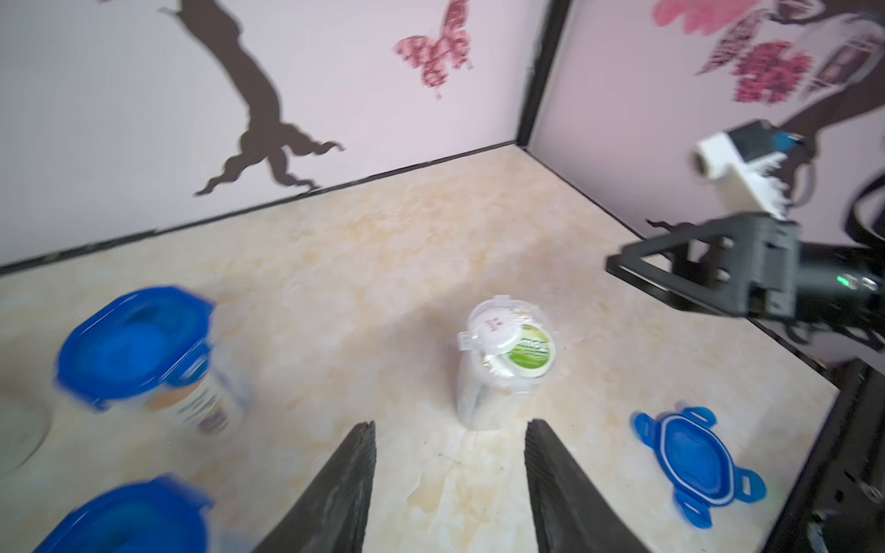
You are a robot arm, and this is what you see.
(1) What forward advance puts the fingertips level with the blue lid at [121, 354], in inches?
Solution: approximately 4.0 inches
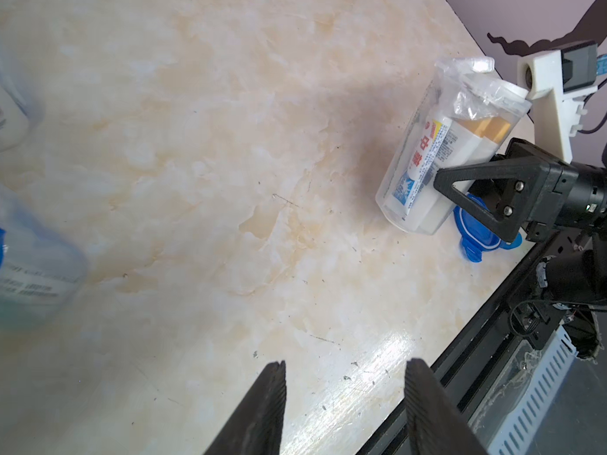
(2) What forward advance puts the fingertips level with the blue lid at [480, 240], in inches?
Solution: approximately 11.1 inches
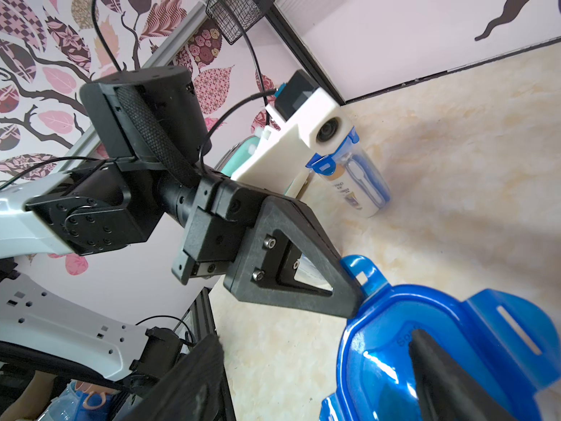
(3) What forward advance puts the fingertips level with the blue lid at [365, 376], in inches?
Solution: approximately 0.5 inches
